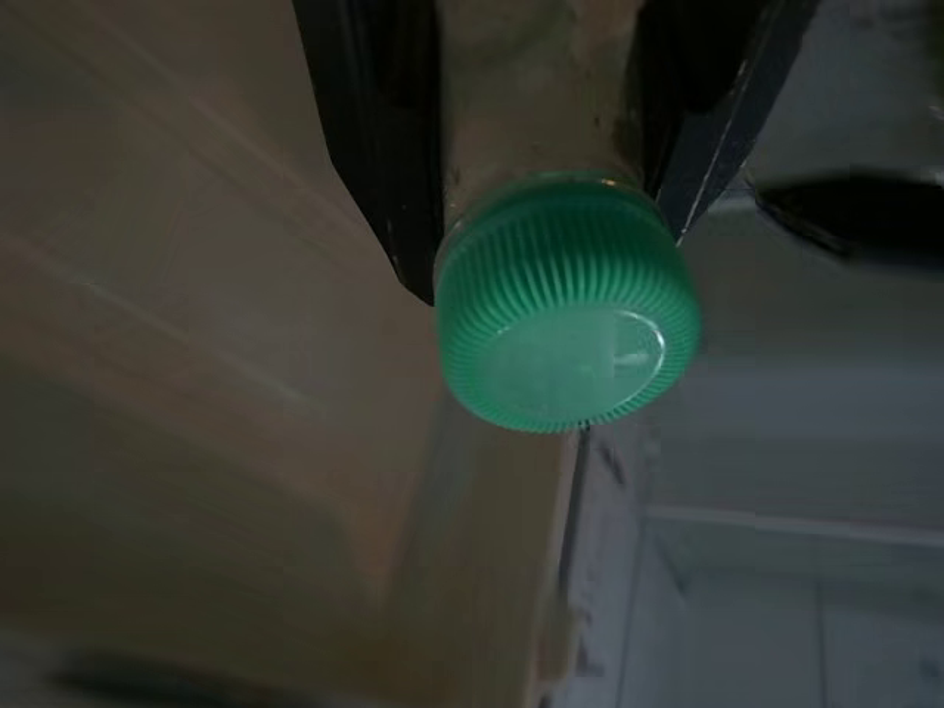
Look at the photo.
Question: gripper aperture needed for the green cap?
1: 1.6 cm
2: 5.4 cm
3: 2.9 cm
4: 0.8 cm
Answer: 3

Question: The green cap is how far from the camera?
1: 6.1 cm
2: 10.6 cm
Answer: 1

